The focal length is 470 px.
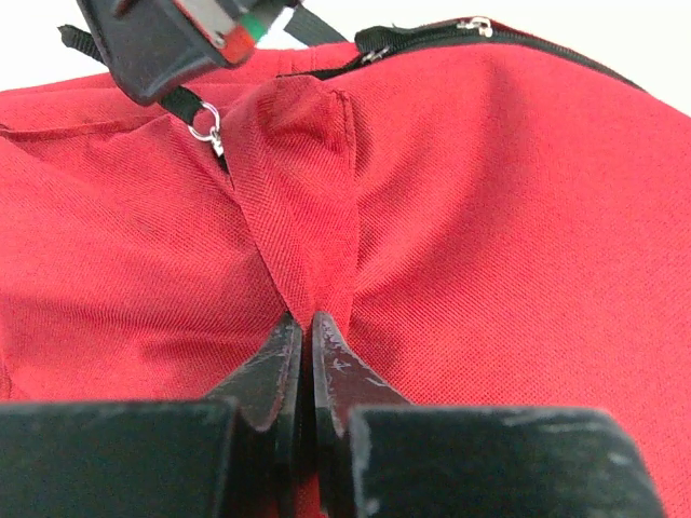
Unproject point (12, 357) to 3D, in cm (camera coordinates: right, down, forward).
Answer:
(-13.8, 4.1, 18.1)

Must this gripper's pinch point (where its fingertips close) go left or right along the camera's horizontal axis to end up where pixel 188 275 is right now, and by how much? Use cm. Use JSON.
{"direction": "left", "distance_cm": 4.6}

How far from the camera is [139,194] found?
18.5cm

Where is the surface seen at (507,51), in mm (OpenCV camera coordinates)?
(68, -87, 199)

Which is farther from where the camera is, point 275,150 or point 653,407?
point 275,150

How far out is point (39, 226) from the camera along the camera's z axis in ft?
0.597

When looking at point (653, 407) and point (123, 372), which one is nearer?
point (653, 407)

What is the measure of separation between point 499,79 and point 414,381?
127 mm

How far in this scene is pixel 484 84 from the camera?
0.192 metres

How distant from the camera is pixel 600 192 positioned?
17.4 centimetres

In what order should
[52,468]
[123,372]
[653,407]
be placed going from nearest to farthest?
[52,468]
[653,407]
[123,372]

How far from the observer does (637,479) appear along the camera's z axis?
0.032 meters

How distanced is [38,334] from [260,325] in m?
0.093

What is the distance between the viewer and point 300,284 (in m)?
0.151

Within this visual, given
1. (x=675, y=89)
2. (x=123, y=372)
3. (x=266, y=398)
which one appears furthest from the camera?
(x=675, y=89)

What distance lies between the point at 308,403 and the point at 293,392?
0.024 metres

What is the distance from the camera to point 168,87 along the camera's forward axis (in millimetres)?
137

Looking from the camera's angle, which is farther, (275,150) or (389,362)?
(275,150)

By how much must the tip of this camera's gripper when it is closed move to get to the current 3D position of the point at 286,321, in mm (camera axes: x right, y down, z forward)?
(-5, -3, -19)

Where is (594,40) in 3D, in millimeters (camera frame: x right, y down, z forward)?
(167, -147, 322)

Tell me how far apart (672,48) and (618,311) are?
0.813 ft

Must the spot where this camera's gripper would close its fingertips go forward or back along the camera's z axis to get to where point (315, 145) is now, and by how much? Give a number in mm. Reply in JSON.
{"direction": "forward", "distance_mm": 34}

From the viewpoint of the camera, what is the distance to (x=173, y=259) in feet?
0.558

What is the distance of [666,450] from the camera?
0.145 m

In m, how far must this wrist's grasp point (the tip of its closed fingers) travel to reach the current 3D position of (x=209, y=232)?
0.057

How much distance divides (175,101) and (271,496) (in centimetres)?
14.7
